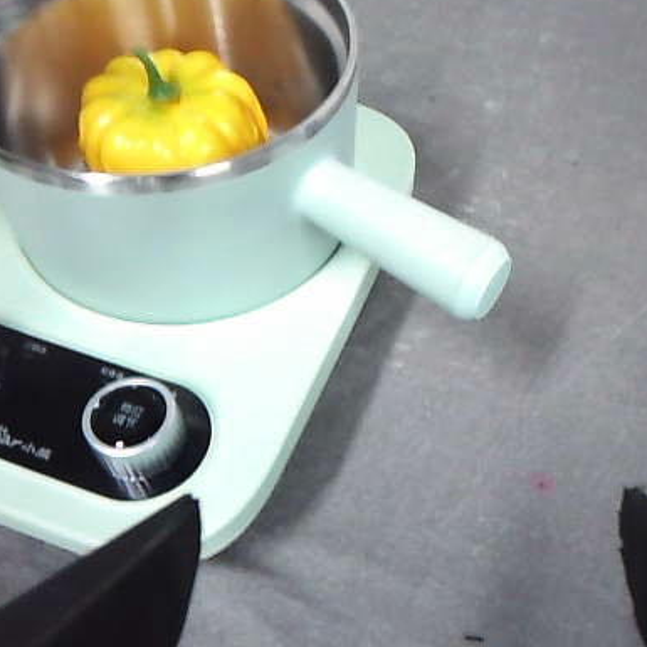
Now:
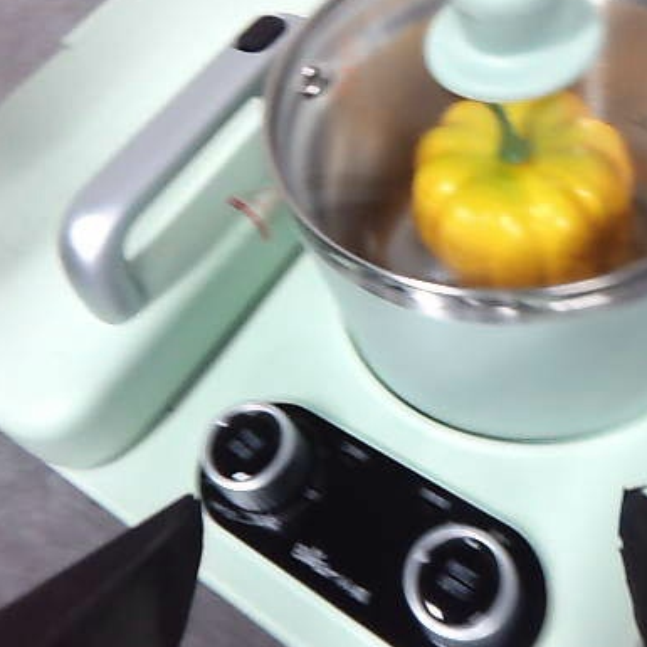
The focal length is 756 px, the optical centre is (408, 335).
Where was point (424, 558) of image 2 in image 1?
[98, 404]
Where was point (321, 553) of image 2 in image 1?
[5, 428]
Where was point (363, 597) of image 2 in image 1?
[46, 455]
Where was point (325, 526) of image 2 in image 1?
[7, 404]
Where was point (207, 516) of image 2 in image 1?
out of view
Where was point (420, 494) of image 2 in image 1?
[98, 372]
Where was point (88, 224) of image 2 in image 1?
out of view
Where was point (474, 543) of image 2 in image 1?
[143, 388]
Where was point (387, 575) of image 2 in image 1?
[69, 435]
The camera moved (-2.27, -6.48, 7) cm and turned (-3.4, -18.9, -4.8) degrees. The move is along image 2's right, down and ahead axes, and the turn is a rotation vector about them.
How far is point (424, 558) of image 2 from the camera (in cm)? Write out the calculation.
Match in image 1: (98, 404)
Lens distortion: small
Without the rotation = (98, 404) rotated by (3.4, 18.9, 4.8) degrees = (361, 341)
Shift in y = 341 − 558 = -217 px
Pixels from centre = 341 − 335 = 6 px
Depth = (focal length × move down − pixels from centre × move ahead) ÷ shift = (756 × (-6.48) − 6 × 7) ÷ (-217) = (-4898.88 − 42) ÷ (-217) = -4940.88 ÷ (-217) = 22.8 cm
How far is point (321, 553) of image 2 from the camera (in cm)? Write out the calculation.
Match in image 1: (5, 428)
Lens distortion: small
Without the rotation = (5, 428) rotated by (3.4, 18.9, 4.8) degrees = (283, 354)
Shift in y = 354 − 553 = -199 px
Pixels from centre = 354 − 335 = 19 px
Depth = (focal length × move down − pixels from centre × move ahead) ÷ shift = (756 × (-6.48) − 19 × 7) ÷ (-199) = (-4898.88 − 133) ÷ (-199) = -5031.88 ÷ (-199) = 25.3 cm
